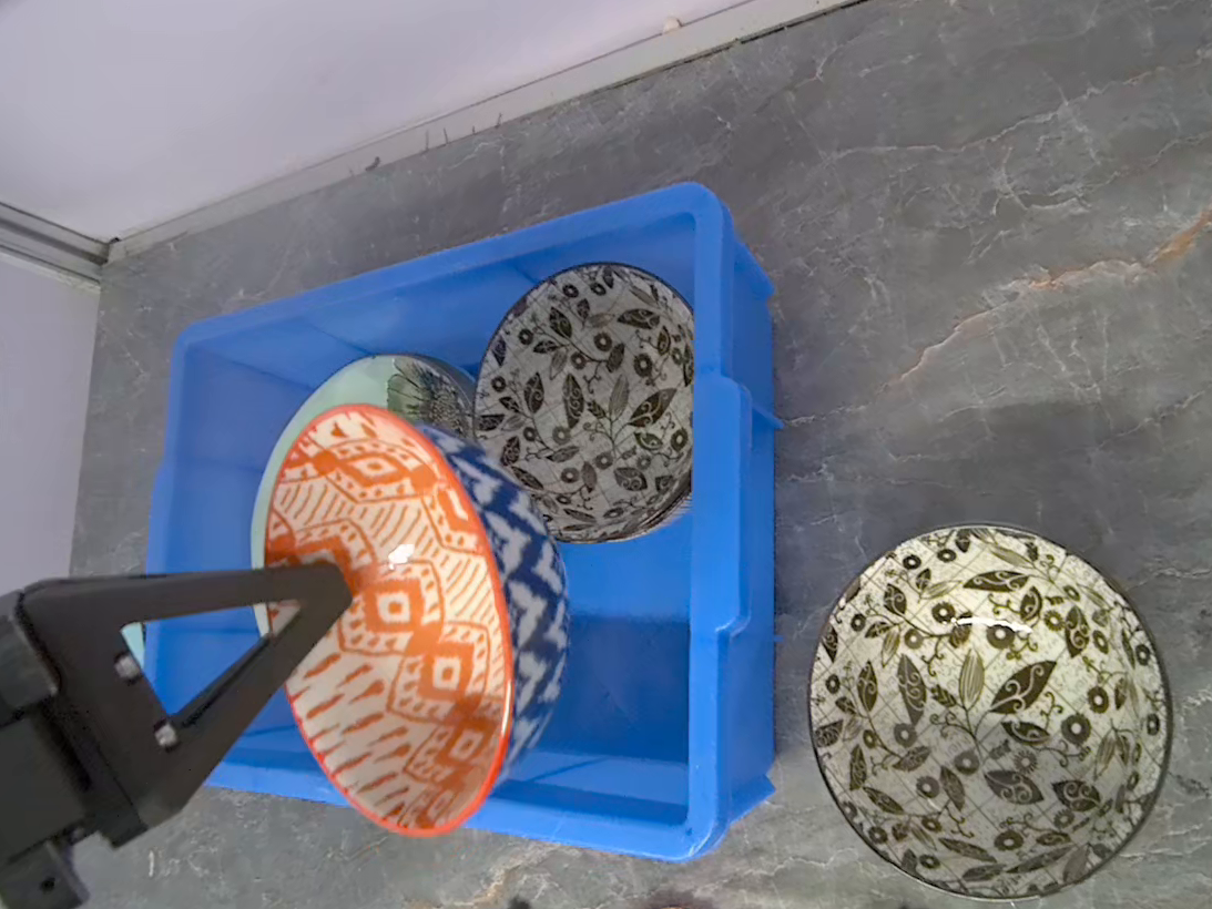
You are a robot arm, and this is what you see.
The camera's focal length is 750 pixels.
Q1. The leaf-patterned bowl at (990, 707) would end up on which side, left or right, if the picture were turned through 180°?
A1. left

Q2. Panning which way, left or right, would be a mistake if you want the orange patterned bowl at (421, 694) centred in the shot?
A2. right

